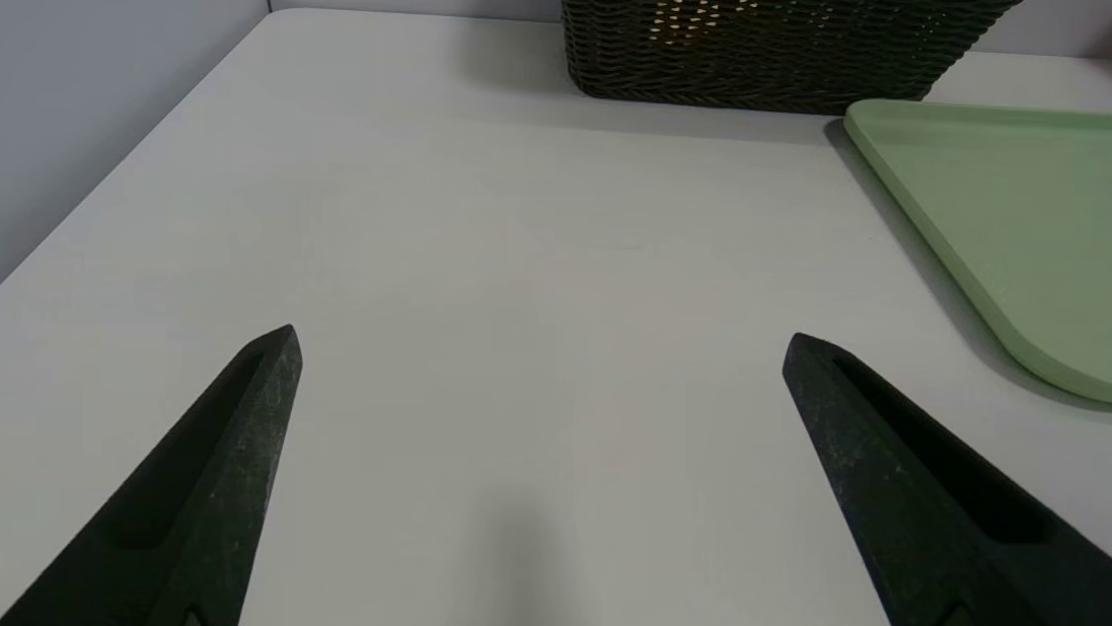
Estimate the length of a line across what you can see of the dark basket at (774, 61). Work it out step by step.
Real size ≈ 24.3 cm
Edge pixels: (566, 57), (961, 57)
Apparent size = 961 − 566 = 395 px
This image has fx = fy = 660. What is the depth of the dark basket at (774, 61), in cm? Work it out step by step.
Depth = focal length × real size ÷ apparent size = 660 × 24.3 ÷ 395 = 40.6 cm
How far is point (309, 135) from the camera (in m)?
0.391
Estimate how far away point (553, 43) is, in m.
0.518
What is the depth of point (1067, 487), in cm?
22.2
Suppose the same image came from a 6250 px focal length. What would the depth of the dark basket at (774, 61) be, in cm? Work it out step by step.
Depth = focal length × real size ÷ apparent size = 6250 × 24.3 ÷ 395 = 384.5 cm
